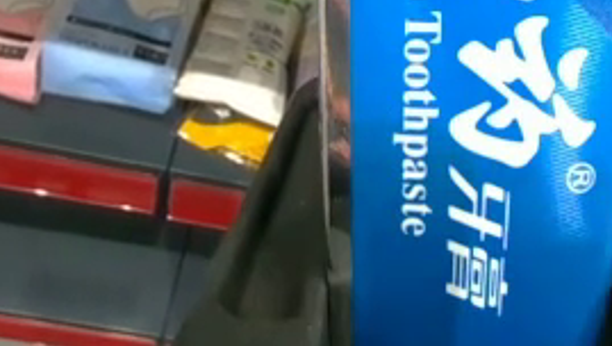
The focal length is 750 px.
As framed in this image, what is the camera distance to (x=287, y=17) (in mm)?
772

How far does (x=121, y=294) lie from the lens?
103.9cm

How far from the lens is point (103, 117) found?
2.346ft

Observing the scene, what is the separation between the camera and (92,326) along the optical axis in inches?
40.24

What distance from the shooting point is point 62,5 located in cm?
71.6

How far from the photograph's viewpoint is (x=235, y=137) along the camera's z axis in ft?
2.353

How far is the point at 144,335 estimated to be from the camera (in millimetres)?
1029

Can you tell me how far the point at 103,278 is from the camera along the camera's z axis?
1.045m
